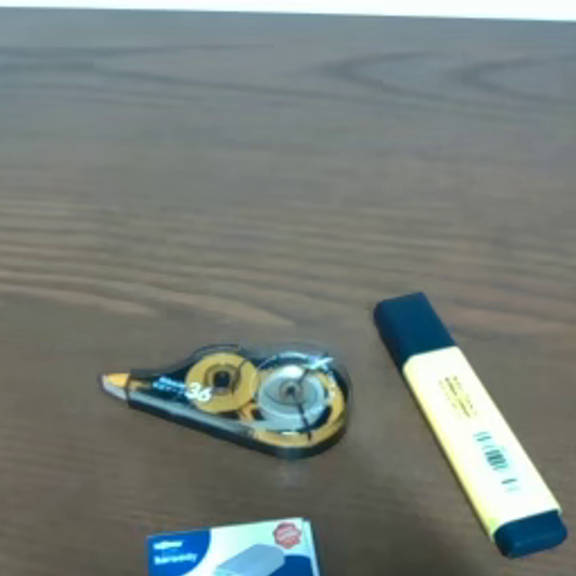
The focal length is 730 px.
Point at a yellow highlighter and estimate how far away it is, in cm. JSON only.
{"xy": [516, 505], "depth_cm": 23.9}
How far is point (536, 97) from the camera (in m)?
0.466
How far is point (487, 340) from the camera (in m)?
0.312
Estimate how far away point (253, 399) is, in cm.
27.9
